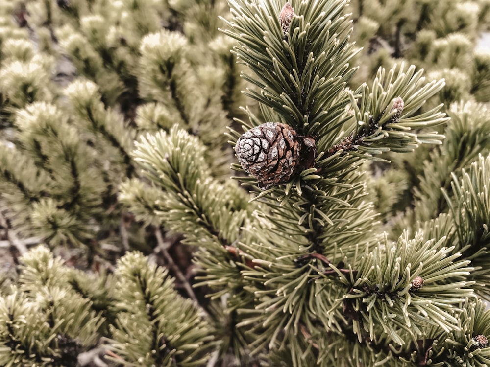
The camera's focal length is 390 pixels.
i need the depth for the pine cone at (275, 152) It's roughly 18.1 centimetres from the lens.
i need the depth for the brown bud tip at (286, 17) It's roughly 17.1 centimetres from the lens.
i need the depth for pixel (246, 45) It's roughly 18.0 centimetres from the lens.
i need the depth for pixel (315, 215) It's roughly 22.6 centimetres from the lens.
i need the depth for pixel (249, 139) It's roughly 18.1 centimetres from the lens.
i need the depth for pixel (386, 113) It's roughly 17.3 centimetres from the lens.
